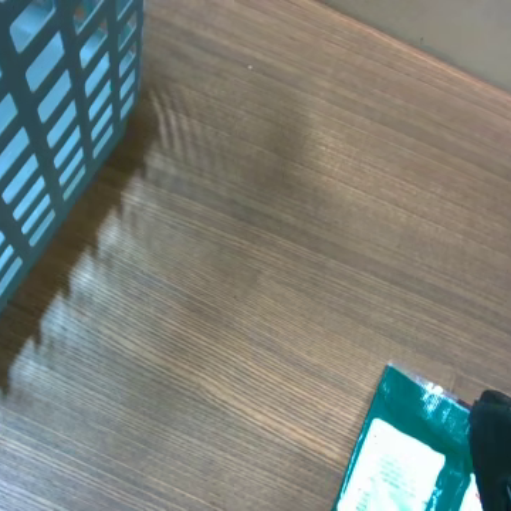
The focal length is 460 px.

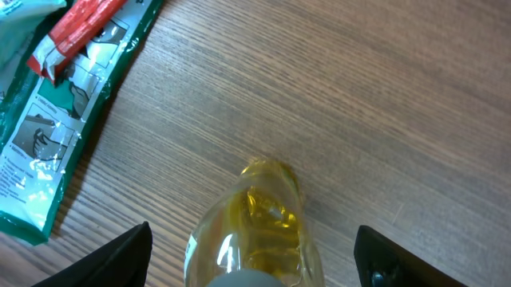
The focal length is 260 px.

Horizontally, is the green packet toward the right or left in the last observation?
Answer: left
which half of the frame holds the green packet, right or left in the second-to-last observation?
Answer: right
